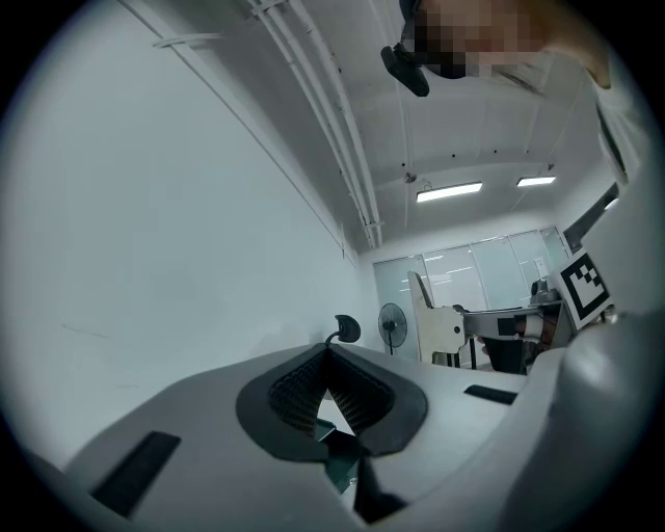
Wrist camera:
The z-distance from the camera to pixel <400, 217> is 3647mm.
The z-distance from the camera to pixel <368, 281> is 3388mm.
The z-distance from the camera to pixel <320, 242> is 1531mm.
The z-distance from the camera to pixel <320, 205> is 1865mm.
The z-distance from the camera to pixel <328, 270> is 1607mm.
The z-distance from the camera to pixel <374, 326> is 3006mm.
